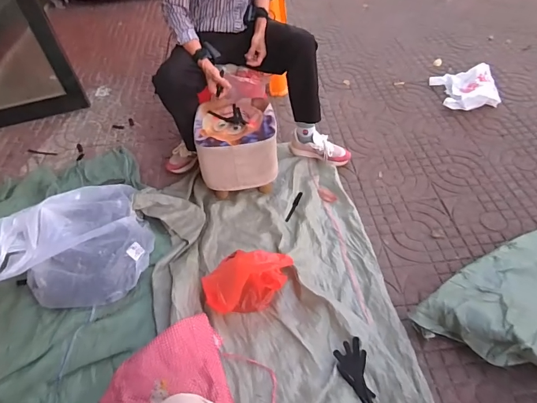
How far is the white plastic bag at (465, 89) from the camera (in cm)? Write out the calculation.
Edges: (428, 84), (490, 67)
Real size ≈ 27.3 cm
Size in the image = √((490 - 428)² + (84 - 67)²) = 64 px
Focal length ≈ 370 px
Distance = focal length × real size / size in the image = 370 × 27.3 / 64 = 157.8 cm
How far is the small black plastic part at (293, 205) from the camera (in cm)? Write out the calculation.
Edges: (301, 191), (287, 222)
Real size ≈ 11.3 cm
Size in the image = √((301 - 287)² + (222 - 191)²) = 34 px
Distance = focal length × real size / size in the image = 370 × 11.3 / 34 = 123.0 cm
